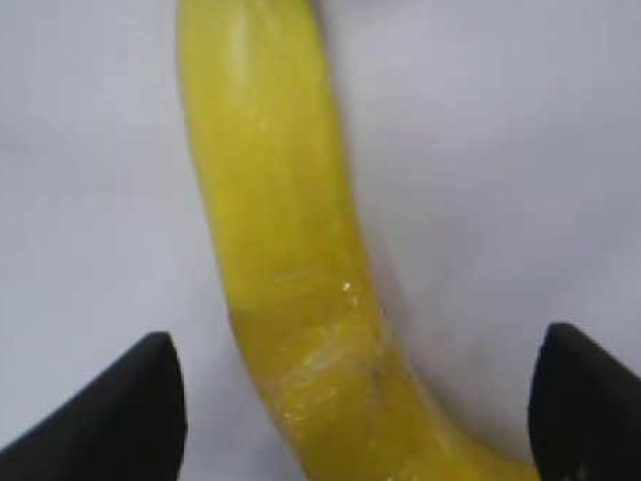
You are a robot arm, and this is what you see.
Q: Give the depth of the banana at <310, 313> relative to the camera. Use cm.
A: 13.4
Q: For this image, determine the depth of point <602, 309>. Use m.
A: 0.153
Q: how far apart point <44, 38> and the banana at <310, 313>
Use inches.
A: 3.1
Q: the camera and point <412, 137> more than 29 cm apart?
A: No.
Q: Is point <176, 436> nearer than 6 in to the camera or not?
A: Yes.
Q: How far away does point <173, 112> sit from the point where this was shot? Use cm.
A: 15.0
